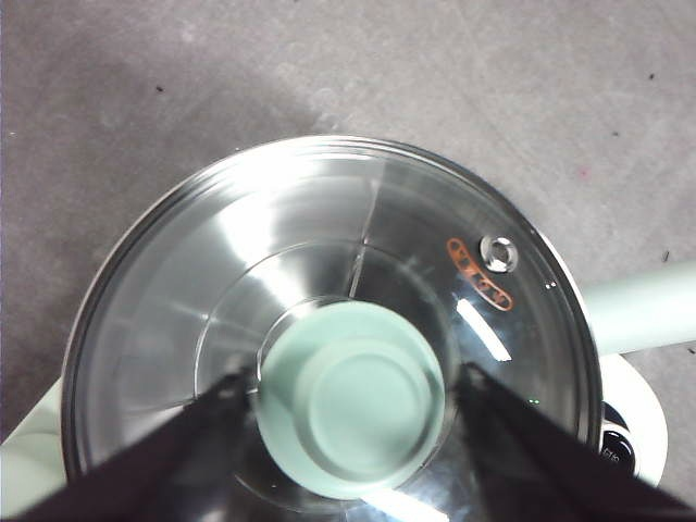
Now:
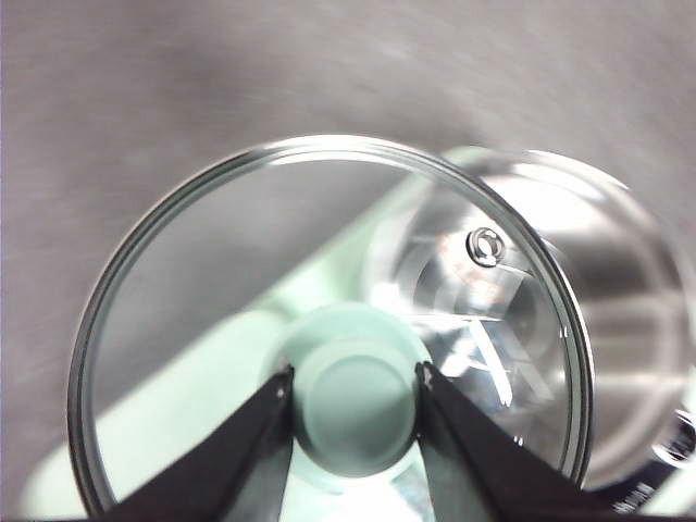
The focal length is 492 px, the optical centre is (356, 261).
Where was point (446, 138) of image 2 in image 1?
[266, 130]
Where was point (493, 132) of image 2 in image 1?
[323, 109]
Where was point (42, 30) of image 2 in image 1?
out of view
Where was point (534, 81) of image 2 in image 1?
[360, 35]
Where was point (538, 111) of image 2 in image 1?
[374, 71]
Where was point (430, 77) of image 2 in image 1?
[229, 57]
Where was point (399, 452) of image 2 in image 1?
moved
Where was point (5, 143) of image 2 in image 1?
out of view
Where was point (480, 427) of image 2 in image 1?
on the gripper
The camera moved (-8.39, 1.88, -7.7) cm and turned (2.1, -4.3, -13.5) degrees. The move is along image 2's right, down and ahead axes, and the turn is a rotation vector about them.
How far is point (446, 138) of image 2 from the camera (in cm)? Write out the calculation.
Match in image 1: (266, 130)
Lens distortion: small
Without the rotation = (266, 130) rotated by (-2.1, 4.3, 13.5) degrees = (334, 137)
Disparity in x = 334 - 446 = -112 px
Pixels from centre = 334 - 356 = -22 px
Depth = (focal length * move right - pixels from centre * move ahead) / disparity = (492 * (-8.39) - (-22) * (-7.7)) / (-112) = (-4127.88 - 169.4) / (-112) = -4297.28 / (-112) = 38.4 cm
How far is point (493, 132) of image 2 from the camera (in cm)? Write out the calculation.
Match in image 1: (323, 109)
Lens distortion: small
Without the rotation = (323, 109) rotated by (-2.1, 4.3, 13.5) degrees = (394, 129)
Disparity in x = 394 - 493 = -99 px
Pixels from centre = 394 - 356 = 38 px
Depth = (focal length * move right - pixels from centre * move ahead) / disparity = (492 * (-8.39) - 38 * (-7.7)) / (-99) = (-4127.88 - (-292.6)) / (-99) = -3835.28 / (-99) = 38.7 cm
